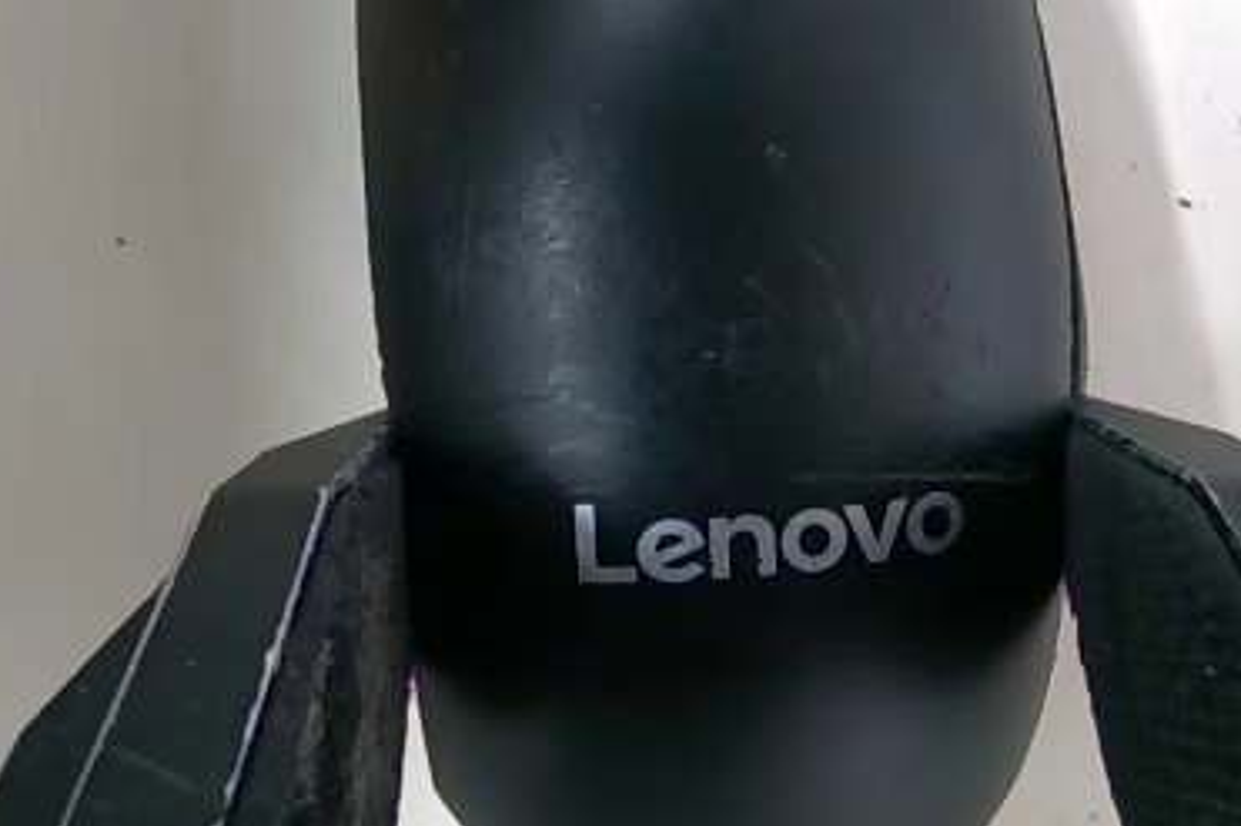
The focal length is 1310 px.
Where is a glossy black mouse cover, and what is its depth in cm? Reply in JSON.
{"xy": [724, 285], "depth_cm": 8.7}
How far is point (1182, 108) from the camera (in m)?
0.129
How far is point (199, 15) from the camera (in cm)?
13.4
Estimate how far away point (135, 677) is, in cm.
6.3
